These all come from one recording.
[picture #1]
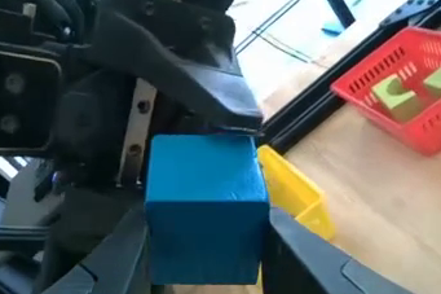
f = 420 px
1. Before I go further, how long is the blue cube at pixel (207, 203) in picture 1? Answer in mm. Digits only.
41
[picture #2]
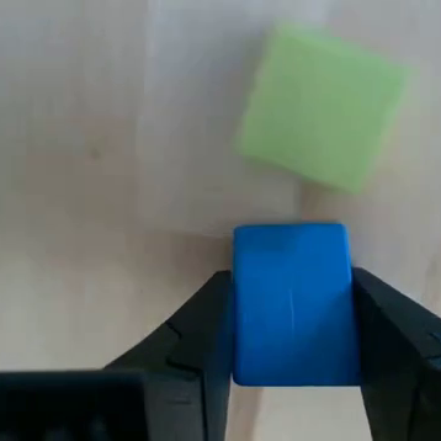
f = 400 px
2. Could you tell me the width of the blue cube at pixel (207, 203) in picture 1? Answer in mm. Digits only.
29
